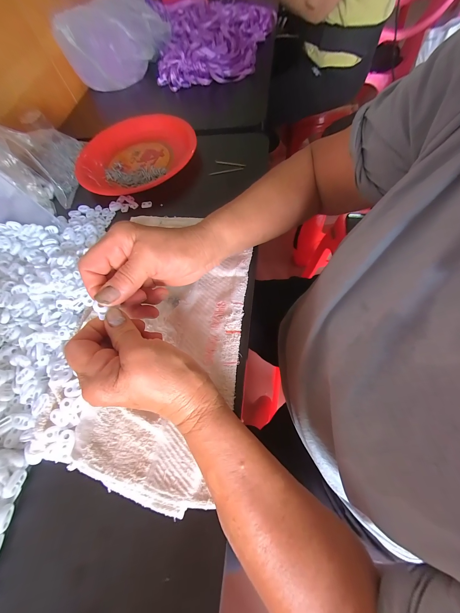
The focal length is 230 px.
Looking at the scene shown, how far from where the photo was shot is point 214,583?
0.183 meters

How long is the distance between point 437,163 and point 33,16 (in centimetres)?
81.2

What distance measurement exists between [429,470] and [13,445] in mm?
377

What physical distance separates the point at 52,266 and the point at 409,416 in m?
0.440

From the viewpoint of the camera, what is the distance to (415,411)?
0.156 metres

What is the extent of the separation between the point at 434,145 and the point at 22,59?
0.854 metres

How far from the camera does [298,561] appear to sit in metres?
0.158

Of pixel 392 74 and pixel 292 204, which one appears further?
pixel 392 74

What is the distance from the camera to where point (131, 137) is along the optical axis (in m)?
0.480

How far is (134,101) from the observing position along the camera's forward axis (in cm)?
59.9

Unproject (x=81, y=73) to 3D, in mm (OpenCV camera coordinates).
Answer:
(-362, -567, 557)

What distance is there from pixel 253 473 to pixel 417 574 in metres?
0.122

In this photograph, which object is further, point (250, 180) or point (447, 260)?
point (250, 180)

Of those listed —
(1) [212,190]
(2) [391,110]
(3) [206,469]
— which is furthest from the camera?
(1) [212,190]

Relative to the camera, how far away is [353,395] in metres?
0.194

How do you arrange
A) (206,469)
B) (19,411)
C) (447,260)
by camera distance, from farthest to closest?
(19,411) > (206,469) > (447,260)

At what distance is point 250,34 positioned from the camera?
564 millimetres

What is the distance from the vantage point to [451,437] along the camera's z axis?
0.452ft

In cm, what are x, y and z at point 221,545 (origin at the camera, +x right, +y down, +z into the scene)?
(-0.7, 19.8, 19.0)

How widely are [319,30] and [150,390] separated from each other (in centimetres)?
127.1

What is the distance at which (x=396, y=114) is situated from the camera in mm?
196

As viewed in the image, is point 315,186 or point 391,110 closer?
point 391,110

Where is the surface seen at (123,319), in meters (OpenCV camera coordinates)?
(-0.096, 0.011, 0.205)
